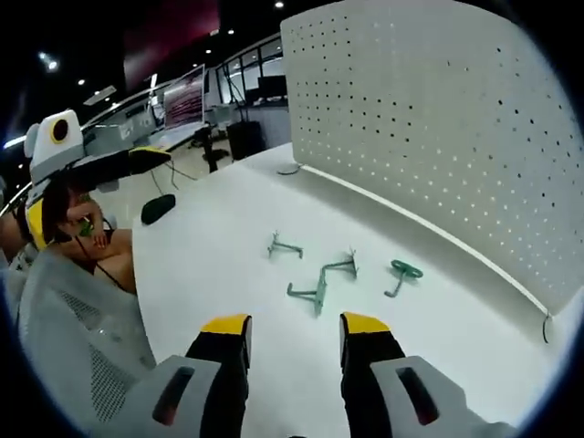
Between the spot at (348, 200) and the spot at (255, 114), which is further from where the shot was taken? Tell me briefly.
The spot at (255, 114) sits farther back.
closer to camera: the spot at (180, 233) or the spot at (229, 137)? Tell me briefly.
The nearer one is the spot at (180, 233).
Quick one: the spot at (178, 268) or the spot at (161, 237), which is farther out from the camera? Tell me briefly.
The spot at (161, 237).
